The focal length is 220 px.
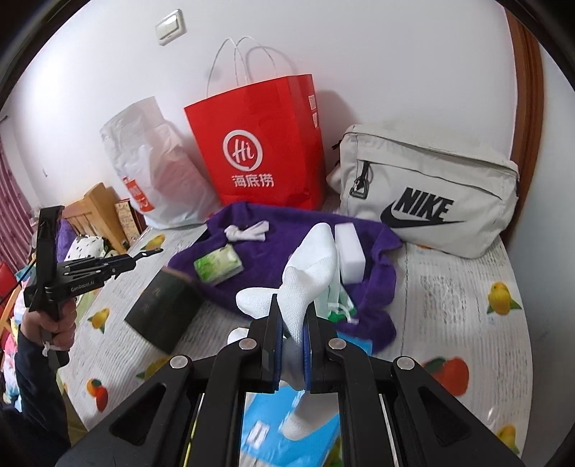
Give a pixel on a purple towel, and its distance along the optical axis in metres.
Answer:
(273,259), 0.378 metres

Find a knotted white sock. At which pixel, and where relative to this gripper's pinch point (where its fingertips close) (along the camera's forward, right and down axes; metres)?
[248, 232], offset (0.289, -0.085, -0.060)

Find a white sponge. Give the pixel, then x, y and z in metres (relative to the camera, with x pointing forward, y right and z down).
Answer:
(350, 252), at (0.293, 0.080, 0.010)

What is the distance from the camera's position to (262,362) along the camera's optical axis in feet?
0.227

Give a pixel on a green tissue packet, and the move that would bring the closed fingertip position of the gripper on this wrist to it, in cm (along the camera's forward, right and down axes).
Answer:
[217,266], offset (22.0, -12.3, 0.0)

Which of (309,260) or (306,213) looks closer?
(309,260)

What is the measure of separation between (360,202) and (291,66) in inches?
12.41

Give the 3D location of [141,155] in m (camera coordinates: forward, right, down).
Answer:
(0.355, -0.314, -0.187)

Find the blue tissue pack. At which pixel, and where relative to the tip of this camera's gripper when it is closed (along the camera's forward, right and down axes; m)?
(271,413), offset (0.030, -0.020, 0.119)

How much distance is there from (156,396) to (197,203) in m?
0.491

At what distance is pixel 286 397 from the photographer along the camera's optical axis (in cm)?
17.0

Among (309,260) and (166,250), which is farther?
(166,250)

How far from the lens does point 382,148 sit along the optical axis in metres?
0.310

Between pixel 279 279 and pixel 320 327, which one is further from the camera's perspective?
pixel 279 279

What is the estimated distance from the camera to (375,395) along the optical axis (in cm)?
4.8

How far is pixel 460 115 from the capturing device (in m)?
0.302

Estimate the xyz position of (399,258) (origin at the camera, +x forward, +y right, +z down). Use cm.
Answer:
(33.4, 17.6, 2.2)

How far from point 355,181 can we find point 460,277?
0.242m

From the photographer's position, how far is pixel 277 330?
0.280ft

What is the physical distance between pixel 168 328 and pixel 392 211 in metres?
0.387

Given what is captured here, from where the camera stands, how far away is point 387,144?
11.95 inches

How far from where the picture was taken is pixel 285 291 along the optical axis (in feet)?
0.363
